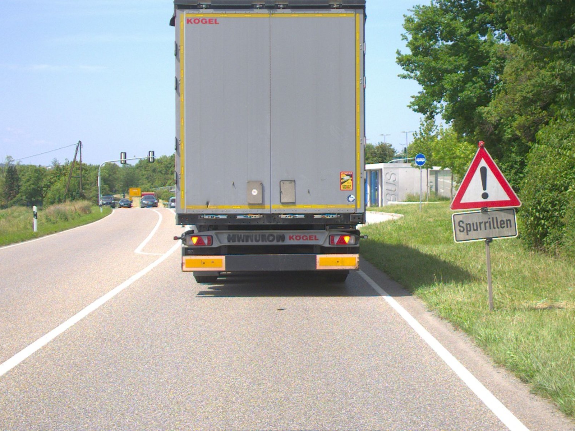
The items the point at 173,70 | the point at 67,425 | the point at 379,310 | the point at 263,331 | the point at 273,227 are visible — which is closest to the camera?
the point at 67,425

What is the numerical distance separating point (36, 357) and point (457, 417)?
4281mm

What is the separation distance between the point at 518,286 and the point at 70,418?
389 inches

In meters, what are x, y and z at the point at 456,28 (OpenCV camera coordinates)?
(6.02, -6.64, 43.88)

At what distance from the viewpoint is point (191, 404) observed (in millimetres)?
8531

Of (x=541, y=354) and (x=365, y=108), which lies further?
(x=365, y=108)

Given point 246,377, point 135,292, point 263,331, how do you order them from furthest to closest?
point 135,292 > point 263,331 > point 246,377

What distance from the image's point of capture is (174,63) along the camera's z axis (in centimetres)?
1596

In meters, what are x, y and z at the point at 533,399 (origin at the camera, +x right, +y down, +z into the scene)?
(1.75, 1.30, 8.72)

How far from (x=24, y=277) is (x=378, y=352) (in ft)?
37.9

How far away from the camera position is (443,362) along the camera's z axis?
34.7 ft

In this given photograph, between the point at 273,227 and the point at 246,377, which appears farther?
the point at 273,227

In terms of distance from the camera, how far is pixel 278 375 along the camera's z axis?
9.80 meters

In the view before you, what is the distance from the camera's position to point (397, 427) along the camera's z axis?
7.75m

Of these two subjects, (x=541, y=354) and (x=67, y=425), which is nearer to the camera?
(x=67, y=425)

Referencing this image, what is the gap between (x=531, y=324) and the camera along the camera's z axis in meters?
12.3

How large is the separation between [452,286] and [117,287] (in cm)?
495

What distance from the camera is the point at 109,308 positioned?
1498 centimetres

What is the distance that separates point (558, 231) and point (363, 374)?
14.4 m

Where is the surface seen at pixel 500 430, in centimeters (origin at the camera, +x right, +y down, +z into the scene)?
(132, 133, 764)

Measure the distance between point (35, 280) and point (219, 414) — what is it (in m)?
12.8

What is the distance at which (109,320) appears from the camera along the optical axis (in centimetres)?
1362

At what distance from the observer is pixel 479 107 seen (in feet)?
145
